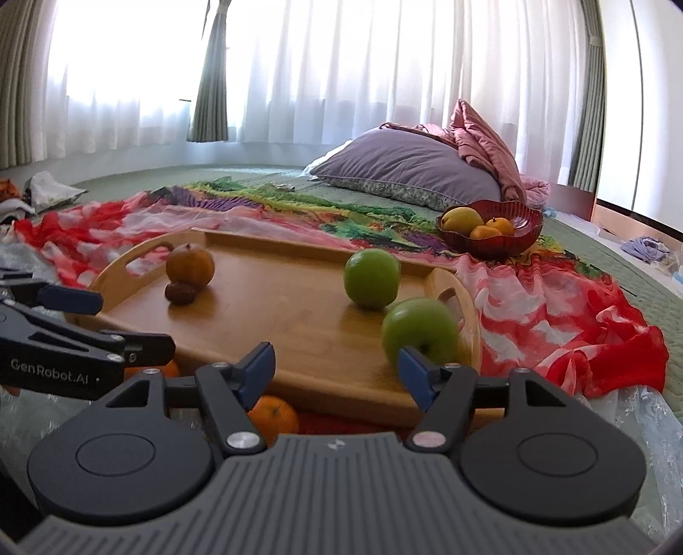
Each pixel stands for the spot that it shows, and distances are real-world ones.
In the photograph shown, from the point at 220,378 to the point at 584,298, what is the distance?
0.49 meters

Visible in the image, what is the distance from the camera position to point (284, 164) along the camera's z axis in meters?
1.80

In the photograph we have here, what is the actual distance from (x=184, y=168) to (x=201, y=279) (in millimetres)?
1489

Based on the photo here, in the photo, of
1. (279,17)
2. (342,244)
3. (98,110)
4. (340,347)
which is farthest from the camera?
(279,17)

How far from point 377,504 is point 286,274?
33.4 cm

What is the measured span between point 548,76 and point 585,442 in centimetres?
195.6

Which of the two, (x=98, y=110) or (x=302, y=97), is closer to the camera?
(x=98, y=110)

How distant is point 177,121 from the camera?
4.951 ft

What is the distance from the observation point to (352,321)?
0.29 meters

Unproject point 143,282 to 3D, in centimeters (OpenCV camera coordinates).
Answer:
(-21.5, 1.1, 30.2)

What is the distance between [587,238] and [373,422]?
3.356ft

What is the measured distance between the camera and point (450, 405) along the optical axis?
70mm

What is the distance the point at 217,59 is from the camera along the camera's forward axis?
4.756 feet

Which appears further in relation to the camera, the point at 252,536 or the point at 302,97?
the point at 302,97

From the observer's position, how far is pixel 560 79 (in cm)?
120.7

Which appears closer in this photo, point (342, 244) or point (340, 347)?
point (340, 347)

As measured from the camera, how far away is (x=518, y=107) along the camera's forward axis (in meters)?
1.36

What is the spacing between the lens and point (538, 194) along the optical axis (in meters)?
1.19

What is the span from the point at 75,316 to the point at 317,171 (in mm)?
1022

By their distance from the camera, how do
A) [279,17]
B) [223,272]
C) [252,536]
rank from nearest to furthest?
[252,536], [223,272], [279,17]

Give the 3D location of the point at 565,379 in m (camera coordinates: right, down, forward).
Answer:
(0.181, 0.086, 0.198)

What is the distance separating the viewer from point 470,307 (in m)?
0.26

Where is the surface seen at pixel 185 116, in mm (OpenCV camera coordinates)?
(-914, -927, 1567)
